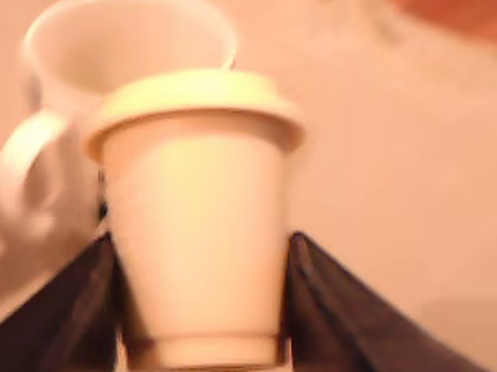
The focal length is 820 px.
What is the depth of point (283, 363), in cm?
11.7
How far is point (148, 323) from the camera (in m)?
0.117
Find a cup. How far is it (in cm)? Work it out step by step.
Pixel: (190, 144)
Endpoints: (194, 72), (194, 369)
Size in the image = 369 − 72 = 297 px
True size ≈ 4.2 cm
Depth = focal length × true size / size in the image = 820 × 4.2 / 297 = 11.6 cm
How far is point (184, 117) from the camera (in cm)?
12.3
